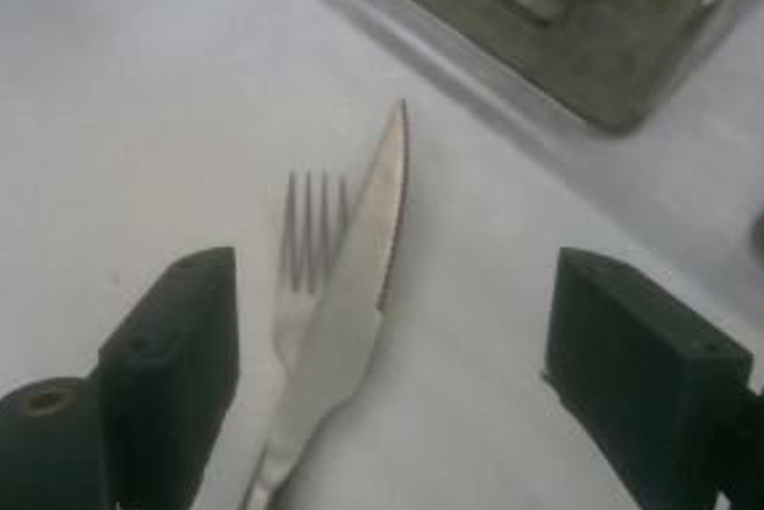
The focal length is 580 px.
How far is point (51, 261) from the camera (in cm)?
21.3
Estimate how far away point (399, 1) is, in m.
0.231
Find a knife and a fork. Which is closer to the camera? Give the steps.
Knife: at (327, 373), depth ~ 17.1 cm
Fork: at (309, 251), depth ~ 20.1 cm
Comparison: 17.1 < 20.1
Closer to the camera: knife
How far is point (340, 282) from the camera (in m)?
0.178
